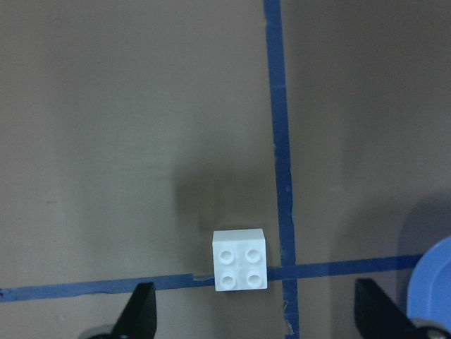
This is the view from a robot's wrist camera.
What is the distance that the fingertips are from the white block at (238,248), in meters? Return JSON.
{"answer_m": 0.039}
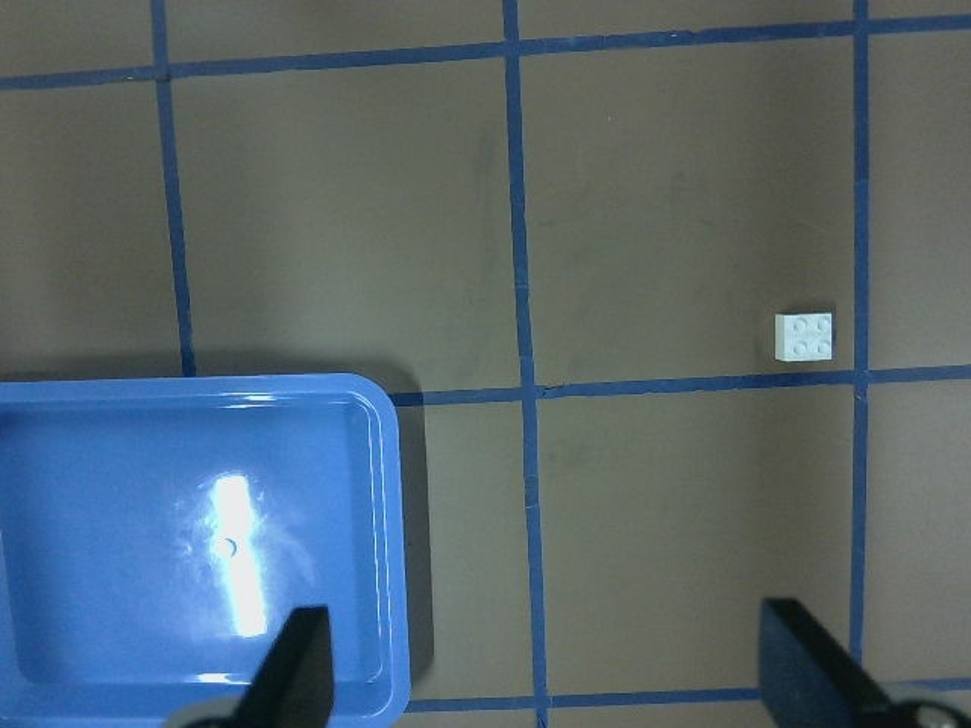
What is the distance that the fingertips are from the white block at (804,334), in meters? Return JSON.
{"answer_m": 0.389}
